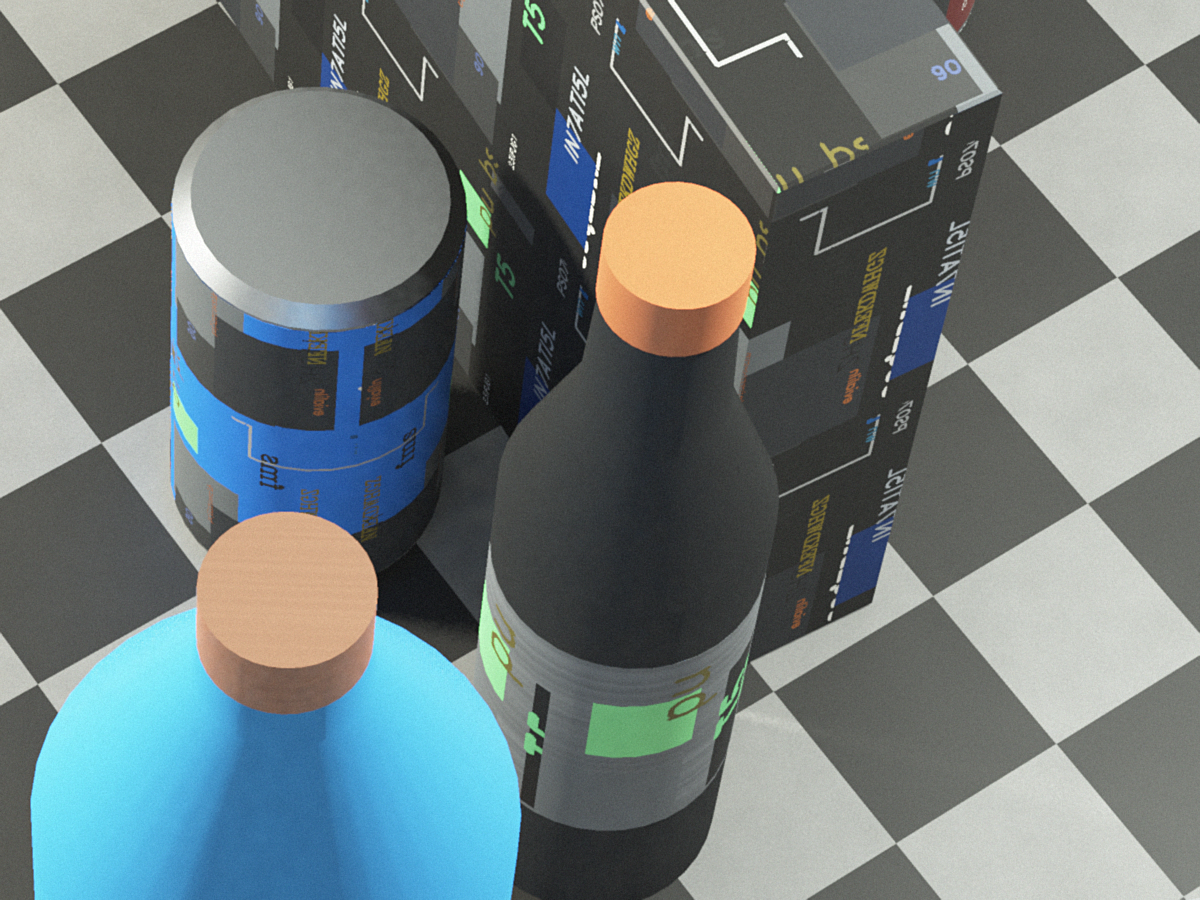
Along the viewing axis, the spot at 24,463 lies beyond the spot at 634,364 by 21.8 centimetres.
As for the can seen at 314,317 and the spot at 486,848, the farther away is the can seen at 314,317.
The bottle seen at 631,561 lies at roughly 98.8 centimetres from the camera.
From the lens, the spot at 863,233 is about 100.1 centimetres away.
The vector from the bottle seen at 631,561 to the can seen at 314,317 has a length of 10.7 centimetres.
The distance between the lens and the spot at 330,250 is 105.8 centimetres.
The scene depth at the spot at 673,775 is 106.5 centimetres.
